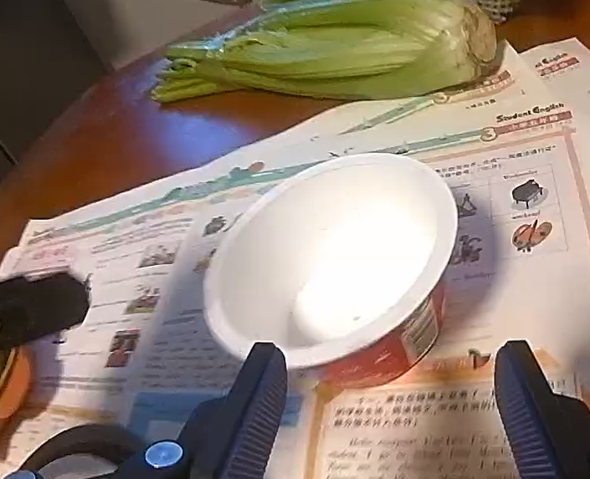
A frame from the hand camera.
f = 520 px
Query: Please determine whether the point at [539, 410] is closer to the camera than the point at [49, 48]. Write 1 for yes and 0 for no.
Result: 1
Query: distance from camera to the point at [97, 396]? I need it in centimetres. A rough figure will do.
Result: ~29 centimetres
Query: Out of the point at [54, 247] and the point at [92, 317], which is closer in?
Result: the point at [92, 317]
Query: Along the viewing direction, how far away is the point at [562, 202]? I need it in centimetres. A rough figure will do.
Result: ~22 centimetres
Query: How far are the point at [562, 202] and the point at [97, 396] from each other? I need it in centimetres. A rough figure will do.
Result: ~28 centimetres
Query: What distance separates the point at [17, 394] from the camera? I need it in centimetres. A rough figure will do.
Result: ~29 centimetres
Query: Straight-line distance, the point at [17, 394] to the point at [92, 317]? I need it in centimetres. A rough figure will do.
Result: ~8 centimetres
